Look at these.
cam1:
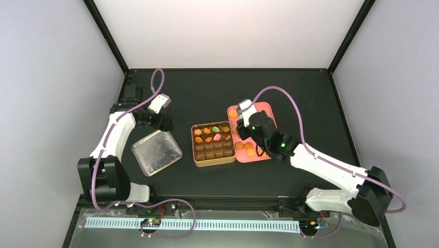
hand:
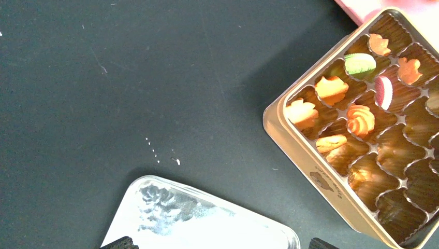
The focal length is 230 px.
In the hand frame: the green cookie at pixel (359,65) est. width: 20 millimetres
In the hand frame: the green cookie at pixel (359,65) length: 32 millimetres
